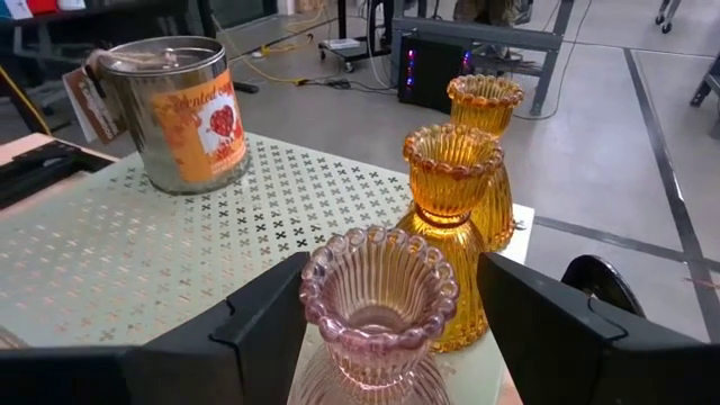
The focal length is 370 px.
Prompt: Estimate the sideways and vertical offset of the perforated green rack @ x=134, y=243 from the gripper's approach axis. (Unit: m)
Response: left: 0.156, down: 0.047

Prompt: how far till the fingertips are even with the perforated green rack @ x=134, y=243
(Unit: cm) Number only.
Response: 10.5

